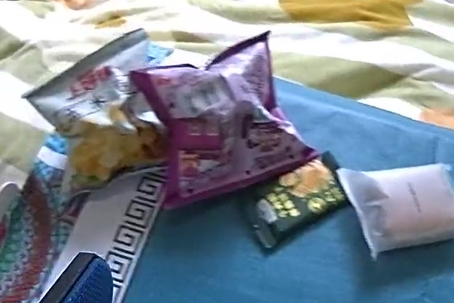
### Does a push to the left in the image carry the dark green cracker packet at (295, 199) away from or toward the frosted white pouch?
away from

### If the left half of the photo were blacked out, could you still see the frosted white pouch?
yes

